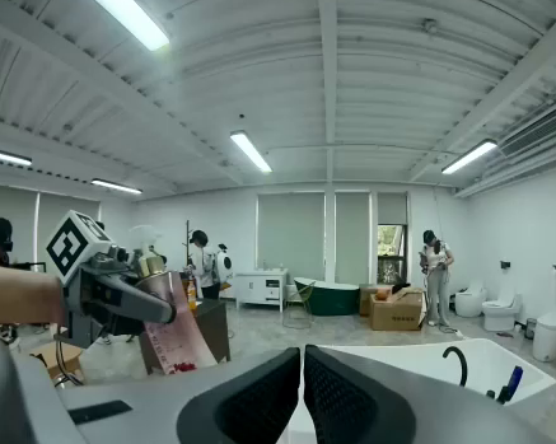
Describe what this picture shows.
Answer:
A wide-angle view past black gripper jaws shows a bright white room with bathroom fixtures, cardboard boxes, a second gripper-like device with a patterned marker cube, and people standing in the background.
Judging from the image, how far is the point located at x=191, y=294 from pixel x=134, y=164?
Answer:
3.36 meters.
How far is pixel x=276, y=294 located from pixel x=141, y=372?
Answer:
2.61 meters.
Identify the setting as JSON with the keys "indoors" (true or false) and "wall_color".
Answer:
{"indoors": true, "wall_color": "white"}
For pixel x=311, y=171 and pixel x=141, y=372, whose distance to the camera is larger?
Answer:
Pixel x=311, y=171.
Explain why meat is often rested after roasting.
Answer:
Resting lets the juices settle back through the meat, so less runs out when it is carved.
What's the camera depth reading for the point located at x=191, y=294?
Answer:
1.55 meters.
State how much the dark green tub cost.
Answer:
Can't tell from the photo.
